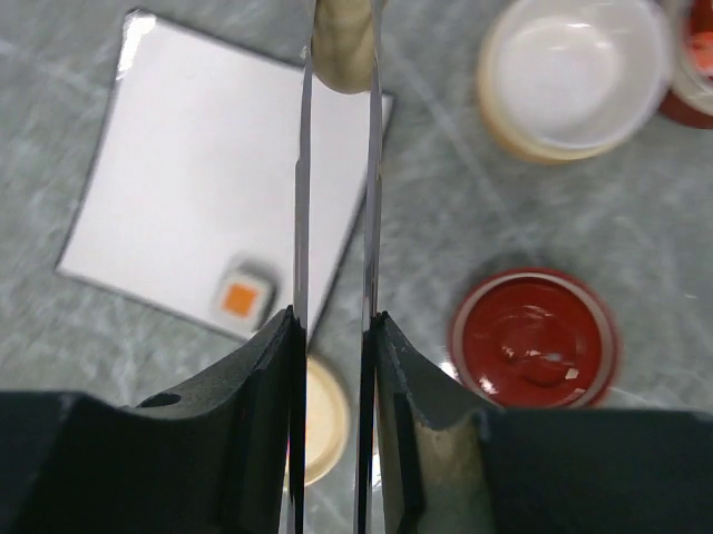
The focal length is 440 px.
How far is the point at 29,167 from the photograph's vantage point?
1.206 feet

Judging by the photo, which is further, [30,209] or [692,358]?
[30,209]

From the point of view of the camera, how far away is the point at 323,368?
1.150ft

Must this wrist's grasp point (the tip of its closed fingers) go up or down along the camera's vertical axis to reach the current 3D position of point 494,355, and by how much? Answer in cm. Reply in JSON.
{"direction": "down", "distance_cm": 4.8}

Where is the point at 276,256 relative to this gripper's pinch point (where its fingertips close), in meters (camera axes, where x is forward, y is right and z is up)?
(0.196, -0.056, 0.028)

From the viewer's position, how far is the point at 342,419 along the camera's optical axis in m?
0.349

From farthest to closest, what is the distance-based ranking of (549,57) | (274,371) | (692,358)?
(692,358), (549,57), (274,371)

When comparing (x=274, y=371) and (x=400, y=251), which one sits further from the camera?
(x=400, y=251)

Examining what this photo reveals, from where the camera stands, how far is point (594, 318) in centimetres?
31.3

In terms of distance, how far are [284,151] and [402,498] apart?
12.12 inches

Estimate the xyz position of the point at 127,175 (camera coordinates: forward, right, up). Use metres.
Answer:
(0.349, -0.183, 0.076)

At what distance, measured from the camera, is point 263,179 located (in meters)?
0.342

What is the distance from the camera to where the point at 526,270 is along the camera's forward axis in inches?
12.77

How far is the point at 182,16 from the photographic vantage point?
34.9 cm

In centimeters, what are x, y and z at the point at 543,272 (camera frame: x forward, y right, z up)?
(32.2, 13.9, -0.2)

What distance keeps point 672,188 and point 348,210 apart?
0.250 m

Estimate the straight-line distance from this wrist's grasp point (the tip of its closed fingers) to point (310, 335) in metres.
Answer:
0.205

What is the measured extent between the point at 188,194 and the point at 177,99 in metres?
0.074

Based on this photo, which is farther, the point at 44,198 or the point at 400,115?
the point at 44,198

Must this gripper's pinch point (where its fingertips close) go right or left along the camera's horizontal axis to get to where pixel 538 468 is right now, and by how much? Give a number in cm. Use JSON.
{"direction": "right", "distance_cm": 1.9}

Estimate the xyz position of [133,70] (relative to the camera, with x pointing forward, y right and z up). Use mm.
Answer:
(339, -174, 157)

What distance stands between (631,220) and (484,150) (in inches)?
4.97

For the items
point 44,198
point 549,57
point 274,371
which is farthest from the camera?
point 44,198

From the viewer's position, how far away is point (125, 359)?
1.228 ft

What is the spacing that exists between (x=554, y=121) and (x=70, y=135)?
0.388m

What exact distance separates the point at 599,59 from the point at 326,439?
0.357m

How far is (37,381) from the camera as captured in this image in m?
0.382
